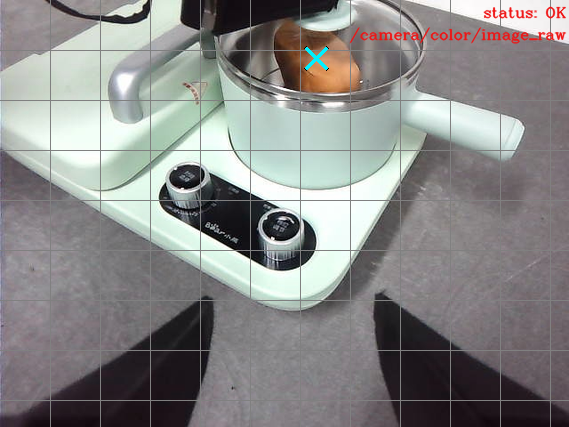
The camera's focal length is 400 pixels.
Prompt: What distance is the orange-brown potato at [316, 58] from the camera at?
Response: 30.4 cm.

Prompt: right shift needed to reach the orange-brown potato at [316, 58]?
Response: Yes.

